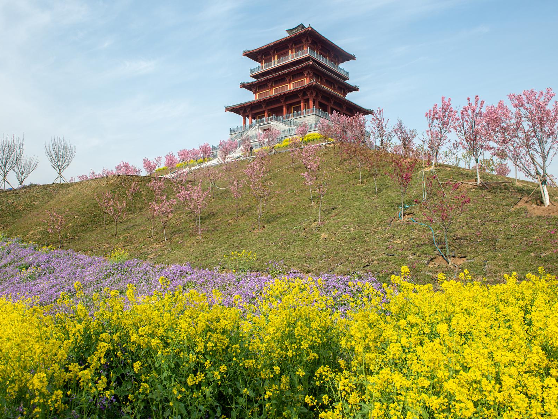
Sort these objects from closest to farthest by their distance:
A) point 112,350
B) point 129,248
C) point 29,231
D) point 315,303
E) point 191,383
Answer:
point 191,383 → point 112,350 → point 315,303 → point 129,248 → point 29,231

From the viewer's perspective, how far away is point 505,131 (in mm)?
11862

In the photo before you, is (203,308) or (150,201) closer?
(203,308)

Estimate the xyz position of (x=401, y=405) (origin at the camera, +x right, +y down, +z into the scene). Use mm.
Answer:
(1054, 1681, 2915)

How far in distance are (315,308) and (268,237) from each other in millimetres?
9209

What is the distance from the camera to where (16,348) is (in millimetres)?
3340

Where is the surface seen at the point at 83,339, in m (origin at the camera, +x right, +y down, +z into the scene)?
(-2.53, 1.68, 4.24)

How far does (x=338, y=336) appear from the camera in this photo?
4626 millimetres

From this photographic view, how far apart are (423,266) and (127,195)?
809 inches

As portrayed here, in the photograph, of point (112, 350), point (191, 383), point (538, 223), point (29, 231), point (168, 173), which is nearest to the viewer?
point (191, 383)

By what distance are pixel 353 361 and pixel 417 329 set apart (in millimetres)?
1193

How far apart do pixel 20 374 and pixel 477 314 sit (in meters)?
5.31

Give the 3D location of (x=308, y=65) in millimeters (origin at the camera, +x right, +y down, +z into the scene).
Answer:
(3603, -17826, 41468)

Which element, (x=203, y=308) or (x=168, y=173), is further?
(x=168, y=173)

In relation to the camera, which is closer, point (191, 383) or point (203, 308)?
point (191, 383)

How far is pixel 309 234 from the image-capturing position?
43.7 feet

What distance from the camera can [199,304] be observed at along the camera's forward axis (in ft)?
14.7

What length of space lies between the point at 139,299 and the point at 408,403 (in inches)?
231

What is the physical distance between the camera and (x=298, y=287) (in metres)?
5.48

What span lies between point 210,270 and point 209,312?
7.59m

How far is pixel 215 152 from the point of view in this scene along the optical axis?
143ft

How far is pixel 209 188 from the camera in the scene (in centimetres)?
2008

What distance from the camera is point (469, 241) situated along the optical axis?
1020 cm
